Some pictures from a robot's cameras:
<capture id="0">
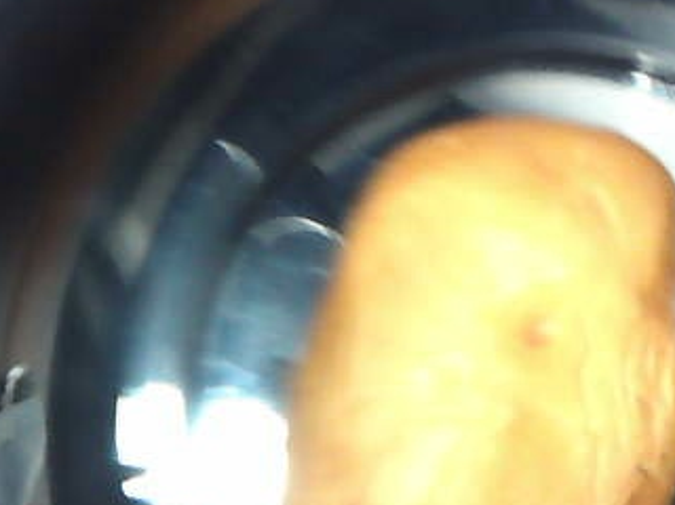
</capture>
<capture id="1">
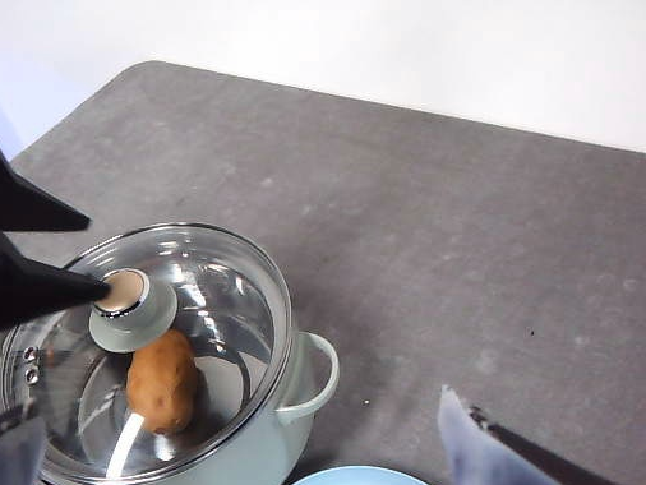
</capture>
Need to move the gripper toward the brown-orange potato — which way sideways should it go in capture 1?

left

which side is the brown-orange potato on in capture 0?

right

